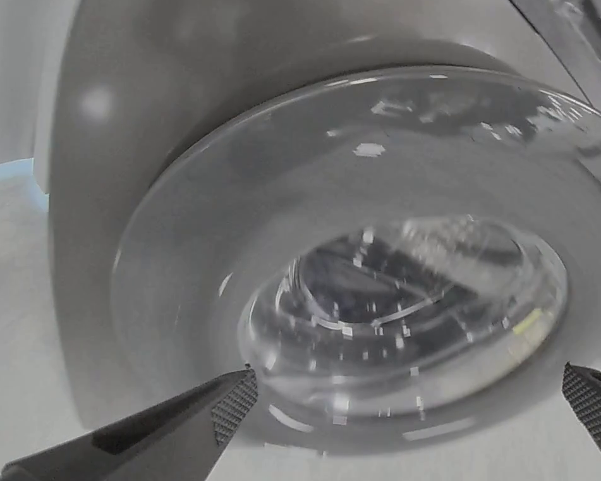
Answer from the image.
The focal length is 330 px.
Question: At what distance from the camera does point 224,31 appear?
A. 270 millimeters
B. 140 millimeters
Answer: B. 140 millimeters

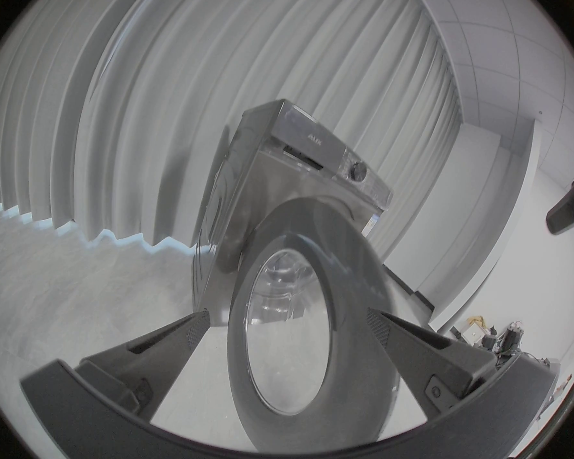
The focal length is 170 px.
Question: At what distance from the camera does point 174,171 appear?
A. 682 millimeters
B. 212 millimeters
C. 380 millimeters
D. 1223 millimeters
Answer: A. 682 millimeters

